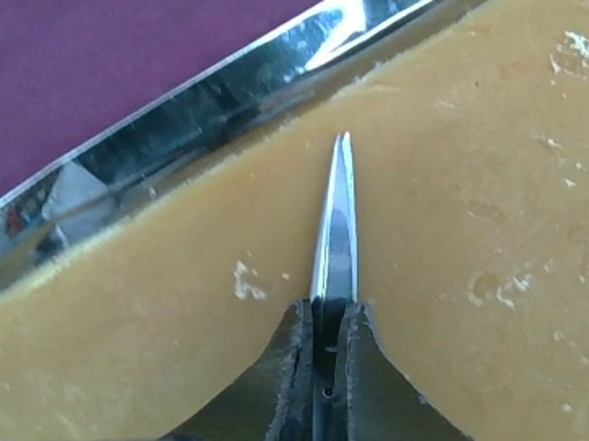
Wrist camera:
**Along the viewing direction, how far away is the spot at pixel x=534, y=432? Tell me briefly.**
The depth is 6 in.

**Estimate the distance between the camera and the spot at pixel x=408, y=193. Tell me briefly.**
It's 6 in away.

**Compute the depth of the spot at pixel x=180, y=329 in camera coordinates. Tell me briefly.**
6 in.

